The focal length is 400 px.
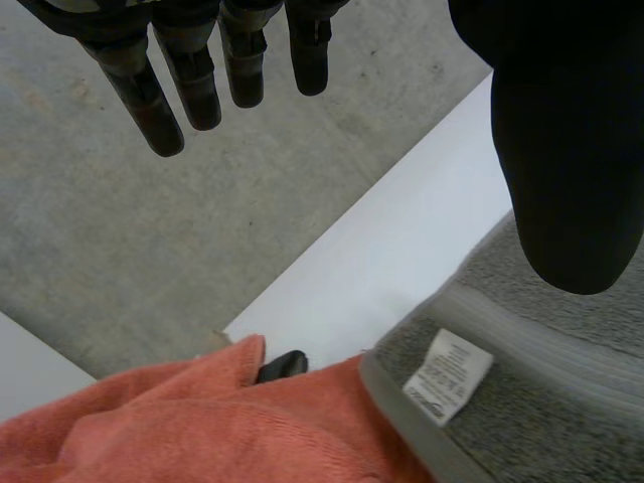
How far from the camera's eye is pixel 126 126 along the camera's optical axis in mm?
587

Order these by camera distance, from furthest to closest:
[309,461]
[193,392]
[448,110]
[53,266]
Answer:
[448,110] > [53,266] > [193,392] > [309,461]

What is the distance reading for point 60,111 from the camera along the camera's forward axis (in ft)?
1.85

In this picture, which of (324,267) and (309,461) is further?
(324,267)

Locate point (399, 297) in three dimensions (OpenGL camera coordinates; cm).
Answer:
(7.1, -4.9, -36.6)

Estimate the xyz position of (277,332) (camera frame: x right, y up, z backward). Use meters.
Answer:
(-0.058, -0.112, -0.504)

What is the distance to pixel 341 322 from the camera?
408 millimetres

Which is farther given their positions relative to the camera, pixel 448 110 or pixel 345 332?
pixel 448 110

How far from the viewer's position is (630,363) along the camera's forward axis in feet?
0.63

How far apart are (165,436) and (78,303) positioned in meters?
0.47

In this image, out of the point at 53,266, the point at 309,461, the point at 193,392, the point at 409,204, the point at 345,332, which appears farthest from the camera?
the point at 53,266

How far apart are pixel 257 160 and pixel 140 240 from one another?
0.741ft

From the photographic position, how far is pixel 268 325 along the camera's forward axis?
54.6 centimetres

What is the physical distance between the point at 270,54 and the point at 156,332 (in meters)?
0.49

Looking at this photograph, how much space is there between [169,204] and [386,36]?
45.3 centimetres

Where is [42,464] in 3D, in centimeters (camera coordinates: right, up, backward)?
(-20.7, -16.2, -29.0)

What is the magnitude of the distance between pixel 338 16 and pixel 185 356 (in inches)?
24.48

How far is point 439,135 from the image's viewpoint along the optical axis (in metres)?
0.65

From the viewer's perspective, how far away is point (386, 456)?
0.22 m

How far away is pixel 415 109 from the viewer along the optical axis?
696 millimetres

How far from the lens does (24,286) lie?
595 mm

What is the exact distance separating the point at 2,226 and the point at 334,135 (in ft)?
1.72

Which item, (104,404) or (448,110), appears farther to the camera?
(448,110)
